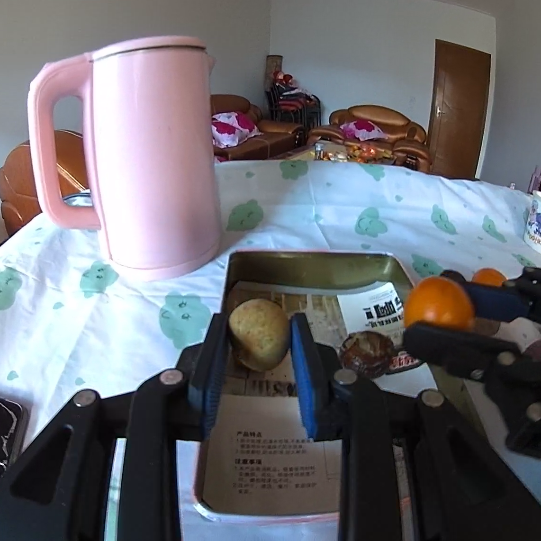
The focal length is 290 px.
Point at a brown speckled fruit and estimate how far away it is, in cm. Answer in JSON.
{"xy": [260, 336], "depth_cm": 10.6}
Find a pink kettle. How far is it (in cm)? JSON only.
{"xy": [142, 90], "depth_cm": 19.7}
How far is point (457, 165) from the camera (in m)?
3.42
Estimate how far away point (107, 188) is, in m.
0.24
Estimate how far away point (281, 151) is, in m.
3.00
